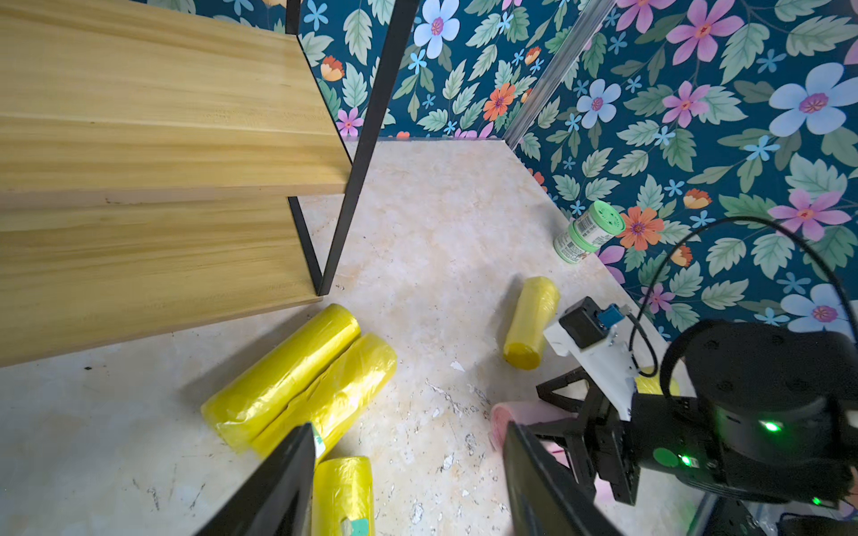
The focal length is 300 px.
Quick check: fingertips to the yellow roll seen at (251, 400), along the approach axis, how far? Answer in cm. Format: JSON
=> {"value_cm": 11.0}
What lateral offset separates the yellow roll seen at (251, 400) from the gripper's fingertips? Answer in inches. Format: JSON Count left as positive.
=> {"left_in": 5.2}
